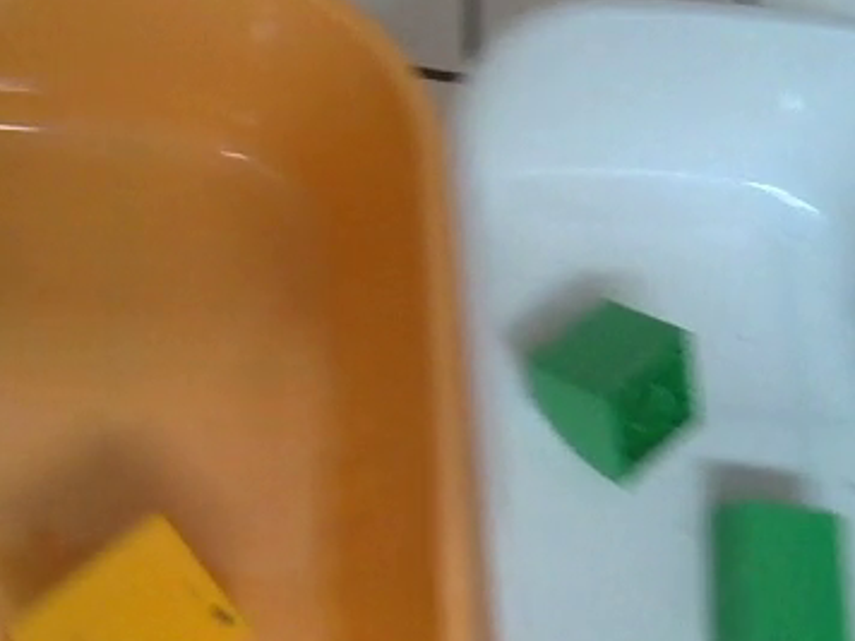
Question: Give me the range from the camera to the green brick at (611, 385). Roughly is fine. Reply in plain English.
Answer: The green brick at (611, 385) lies at roughly 233 millimeters from the camera.

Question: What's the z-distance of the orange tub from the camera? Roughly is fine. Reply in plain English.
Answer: The range from the camera to the orange tub is 241 millimeters.

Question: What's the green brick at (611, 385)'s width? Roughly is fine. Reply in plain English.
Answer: Measured across, the green brick at (611, 385) comes to 41 millimeters.

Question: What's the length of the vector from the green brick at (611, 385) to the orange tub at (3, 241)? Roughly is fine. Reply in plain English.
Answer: The distance separating the green brick at (611, 385) and the orange tub at (3, 241) is roughly 157 millimeters.

